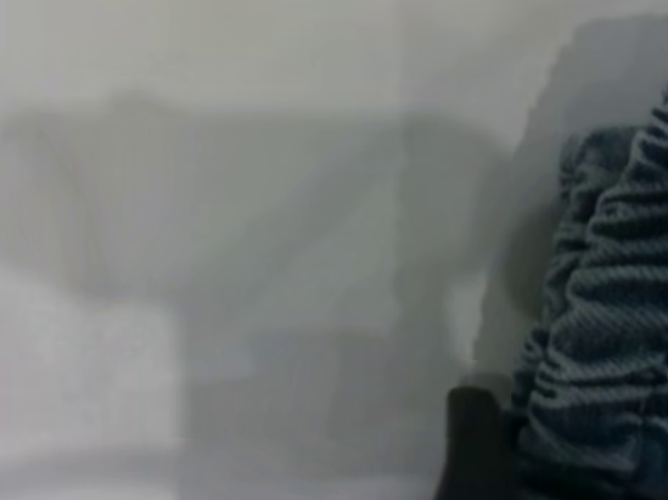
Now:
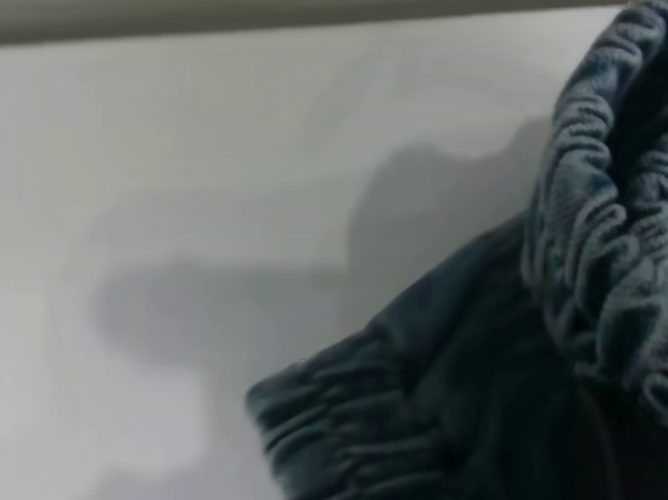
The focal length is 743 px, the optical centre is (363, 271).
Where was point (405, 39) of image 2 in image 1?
out of view
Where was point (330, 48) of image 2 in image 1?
out of view
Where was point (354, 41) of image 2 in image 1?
out of view
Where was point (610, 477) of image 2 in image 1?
on the gripper
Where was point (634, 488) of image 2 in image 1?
on the gripper
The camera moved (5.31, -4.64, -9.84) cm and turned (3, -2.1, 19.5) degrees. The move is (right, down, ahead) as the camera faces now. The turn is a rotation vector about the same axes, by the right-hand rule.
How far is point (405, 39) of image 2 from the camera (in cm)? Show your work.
Match in image 1: out of view, so can't triangulate
Depth: about 26.7 cm
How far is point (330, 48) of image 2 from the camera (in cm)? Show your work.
Match in image 1: out of view, so can't triangulate
Depth: about 26.3 cm
